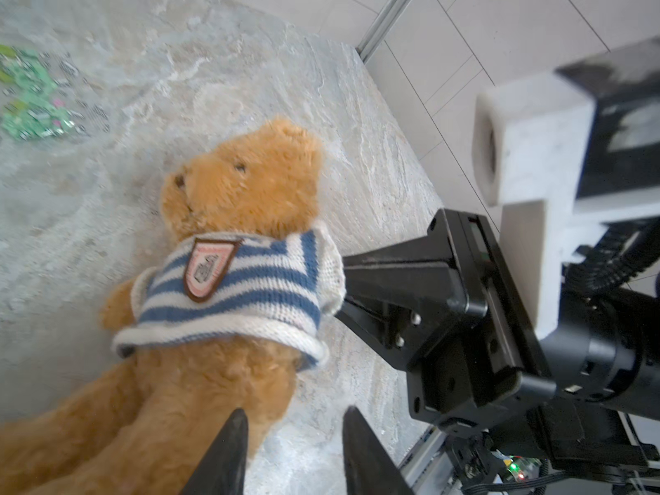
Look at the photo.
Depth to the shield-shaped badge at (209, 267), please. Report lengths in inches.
About 5.6 inches.

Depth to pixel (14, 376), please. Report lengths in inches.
About 5.9 inches.

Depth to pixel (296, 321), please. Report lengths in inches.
About 4.9 inches.

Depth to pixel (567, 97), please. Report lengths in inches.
About 3.3 inches.

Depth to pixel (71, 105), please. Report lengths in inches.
About 9.4 inches.

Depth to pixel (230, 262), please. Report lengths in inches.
About 5.5 inches.

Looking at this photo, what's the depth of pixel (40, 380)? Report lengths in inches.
It's 6.1 inches away.

